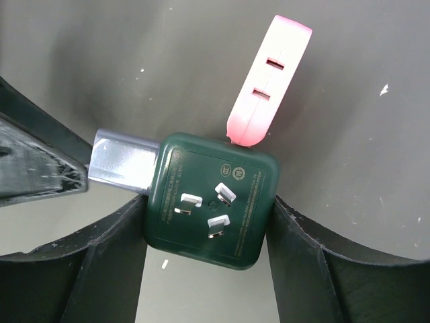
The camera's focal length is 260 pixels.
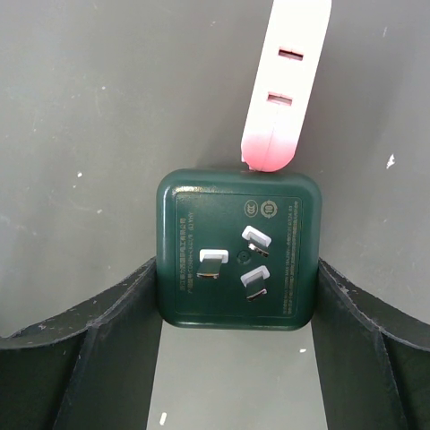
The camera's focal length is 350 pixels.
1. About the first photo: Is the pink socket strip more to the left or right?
Right.
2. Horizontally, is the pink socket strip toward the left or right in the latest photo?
Right.
